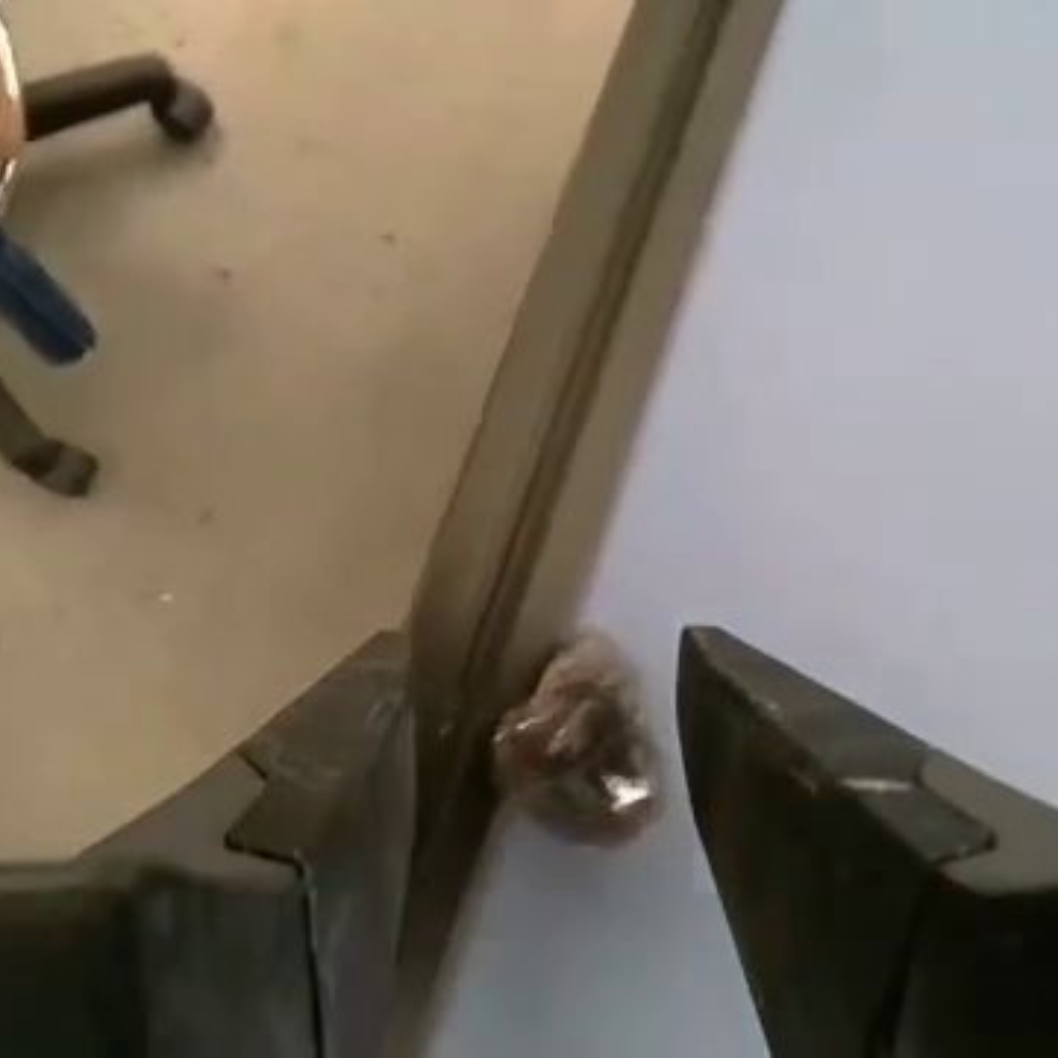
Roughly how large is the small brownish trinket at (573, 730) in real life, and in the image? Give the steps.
Physical span ≈ 2.1 cm
Edges: (530, 694), (653, 798)
Span in pixels = √((653 - 530)² + (798 - 694)²) = 161 px
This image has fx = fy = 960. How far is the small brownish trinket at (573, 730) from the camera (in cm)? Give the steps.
Depth = focal length × physical span / span in pixels = 960 × 2.1 / 161 = 12.5 cm
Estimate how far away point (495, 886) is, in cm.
12.7
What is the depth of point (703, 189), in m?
0.140
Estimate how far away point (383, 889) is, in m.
0.083
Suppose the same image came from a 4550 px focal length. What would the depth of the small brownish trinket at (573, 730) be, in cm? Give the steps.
Depth = focal length × physical span / span in pixels = 4550 × 2.1 / 161 = 59.3 cm
